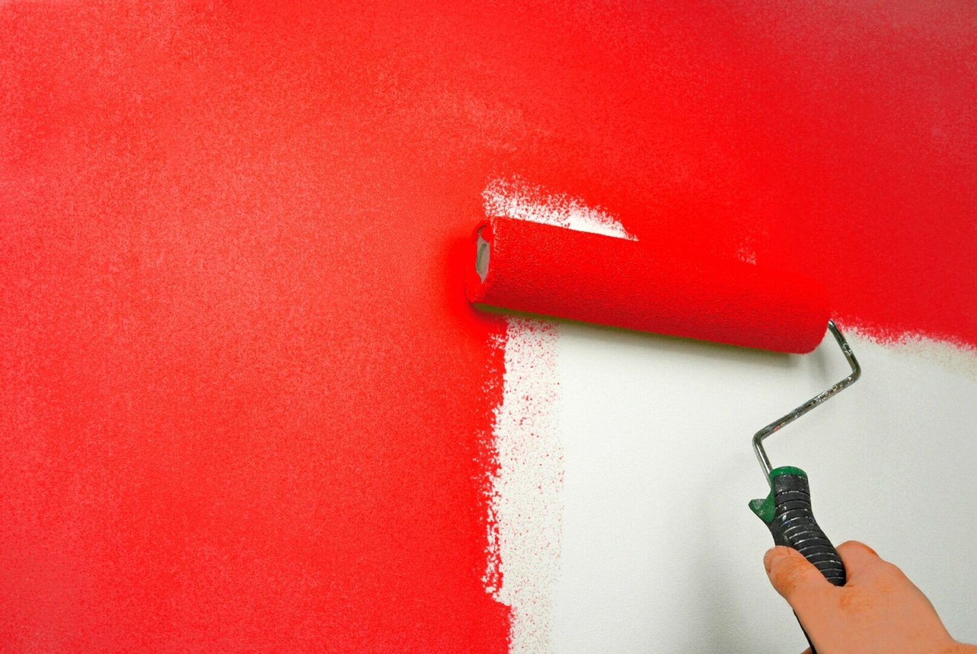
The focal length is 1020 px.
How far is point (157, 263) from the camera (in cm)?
61.9
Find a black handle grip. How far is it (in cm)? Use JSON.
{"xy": [798, 525], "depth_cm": 62.3}
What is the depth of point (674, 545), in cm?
69.3
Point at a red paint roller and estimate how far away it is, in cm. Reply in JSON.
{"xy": [642, 286], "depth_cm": 66.5}
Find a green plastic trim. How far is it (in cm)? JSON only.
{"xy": [768, 501], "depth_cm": 64.4}
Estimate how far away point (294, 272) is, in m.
0.644
